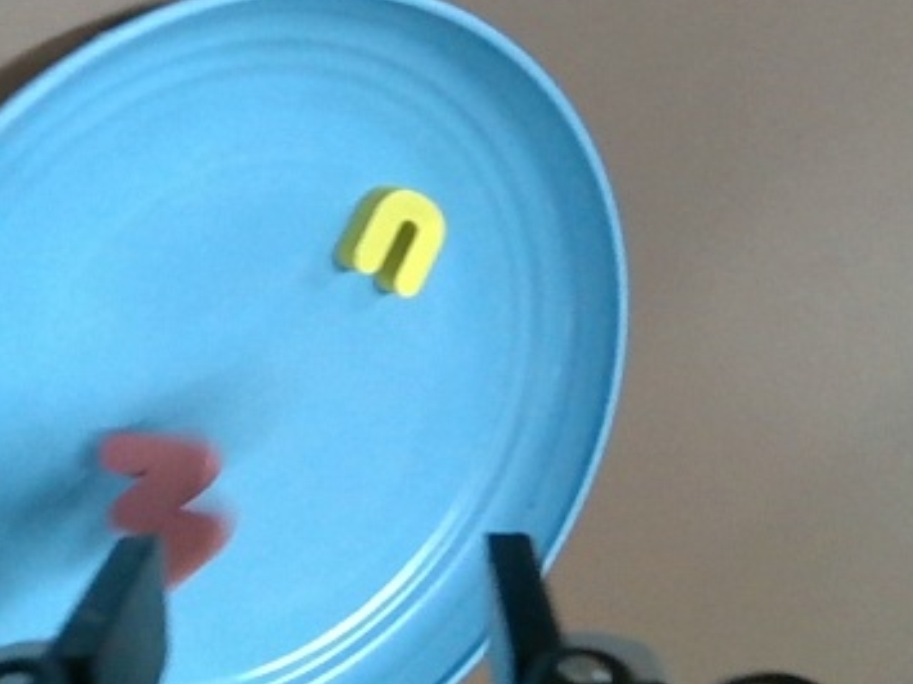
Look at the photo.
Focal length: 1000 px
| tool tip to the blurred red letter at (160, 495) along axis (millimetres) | 53 |
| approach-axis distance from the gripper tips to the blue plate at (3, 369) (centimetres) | 3.9 |
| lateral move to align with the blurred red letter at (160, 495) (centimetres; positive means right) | -3.9 |
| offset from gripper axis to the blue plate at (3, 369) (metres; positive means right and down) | [-0.067, -0.024] |
